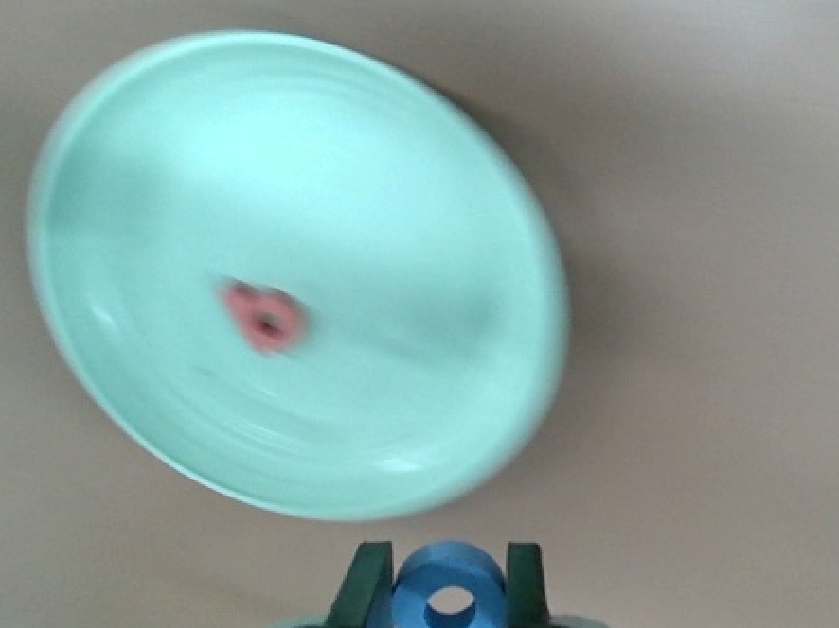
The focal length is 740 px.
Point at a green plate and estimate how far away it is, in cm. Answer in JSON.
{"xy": [300, 271], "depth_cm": 29.4}
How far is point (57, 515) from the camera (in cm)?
37.3
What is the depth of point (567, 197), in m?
0.275
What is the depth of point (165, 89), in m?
0.260
